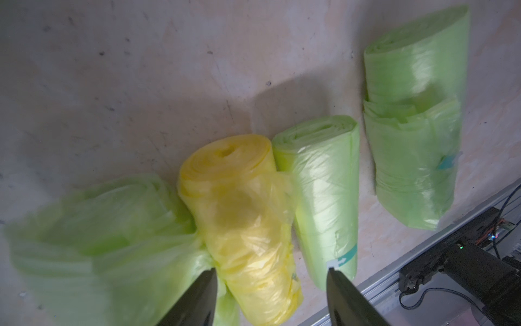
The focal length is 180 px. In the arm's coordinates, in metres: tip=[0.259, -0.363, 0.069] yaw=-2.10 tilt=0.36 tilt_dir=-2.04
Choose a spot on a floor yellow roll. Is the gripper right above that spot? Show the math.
Floor yellow roll: at (245, 220)
Going straight down, the gripper lands at: (263, 267)
Error right in the picture: about -0.007 m
Error up in the picture: about 0.028 m
Picture right, in the arm's axes = (cos(yaw), sin(yaw)) = (cos(-2.10), sin(-2.10)) = (-0.505, -0.863)
Picture up, in the arm's axes = (-sin(yaw), cos(yaw)) = (0.863, -0.505)
Move = error right * picture right + error up * picture up = -0.007 * (-0.505, -0.863) + 0.028 * (0.863, -0.505) = (0.028, -0.008) m
New position = tip + move = (0.259, -0.363) + (0.028, -0.008) = (0.287, -0.371) m
Distance to move = sqrt(0.028^2 + (-0.008)^2) = 0.029 m
Lined up (within 0.02 m)? 0.029 >= 0.02, so no
